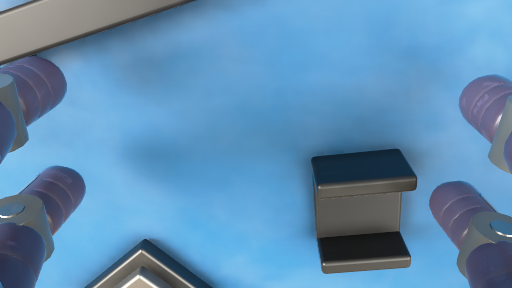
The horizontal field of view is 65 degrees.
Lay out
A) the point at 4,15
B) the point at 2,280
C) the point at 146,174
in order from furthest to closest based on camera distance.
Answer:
the point at 146,174 → the point at 4,15 → the point at 2,280

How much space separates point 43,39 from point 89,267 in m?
0.13

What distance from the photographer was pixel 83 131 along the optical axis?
0.19m

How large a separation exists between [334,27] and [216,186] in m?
0.09

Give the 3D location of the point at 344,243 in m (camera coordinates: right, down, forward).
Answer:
(0.044, 0.049, 0.198)

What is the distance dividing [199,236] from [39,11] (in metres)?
0.13

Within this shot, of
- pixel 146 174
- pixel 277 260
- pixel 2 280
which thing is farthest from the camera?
pixel 277 260

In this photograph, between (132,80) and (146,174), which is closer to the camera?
(132,80)

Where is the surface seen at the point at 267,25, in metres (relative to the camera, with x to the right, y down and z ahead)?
(0.005, -0.048, 0.162)

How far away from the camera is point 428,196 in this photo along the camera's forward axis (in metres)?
0.20

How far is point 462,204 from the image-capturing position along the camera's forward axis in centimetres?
14.8

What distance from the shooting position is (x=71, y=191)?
0.15 metres

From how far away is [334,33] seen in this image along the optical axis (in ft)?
0.54

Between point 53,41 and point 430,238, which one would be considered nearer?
point 53,41

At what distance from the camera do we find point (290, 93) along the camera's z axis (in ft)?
0.58

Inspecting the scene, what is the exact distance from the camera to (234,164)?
19.3cm

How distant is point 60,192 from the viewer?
14.9 centimetres

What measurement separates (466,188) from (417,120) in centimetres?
3.9

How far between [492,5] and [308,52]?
2.89 inches

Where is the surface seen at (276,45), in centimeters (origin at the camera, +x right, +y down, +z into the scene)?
(0.9, -4.1, 16.6)

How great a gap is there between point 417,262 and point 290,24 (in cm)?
14.9

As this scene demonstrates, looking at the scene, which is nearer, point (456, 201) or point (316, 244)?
point (456, 201)

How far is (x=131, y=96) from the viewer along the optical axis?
0.18 m
